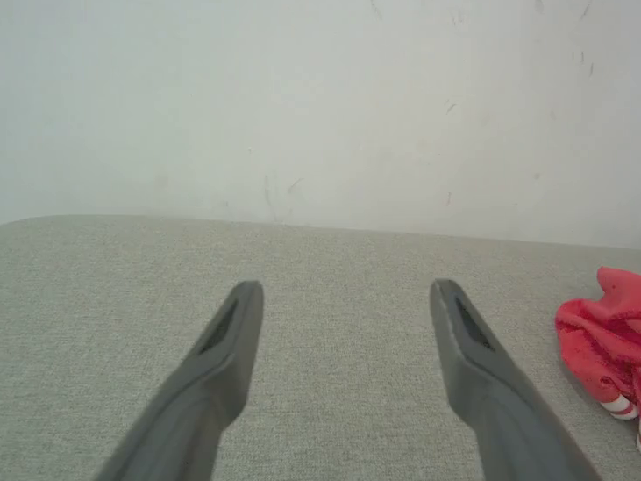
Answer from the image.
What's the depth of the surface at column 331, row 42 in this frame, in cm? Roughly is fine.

Its depth is about 52 centimetres.

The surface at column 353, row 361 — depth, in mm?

Somewhere near 277 millimetres.

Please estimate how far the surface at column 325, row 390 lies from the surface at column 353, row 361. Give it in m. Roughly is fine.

Best guess: 0.03 metres.

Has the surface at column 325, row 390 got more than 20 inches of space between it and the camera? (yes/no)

No.

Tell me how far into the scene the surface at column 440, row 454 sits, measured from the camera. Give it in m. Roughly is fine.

Close to 0.22 metres.

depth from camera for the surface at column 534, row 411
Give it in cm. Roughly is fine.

7 centimetres from the camera.

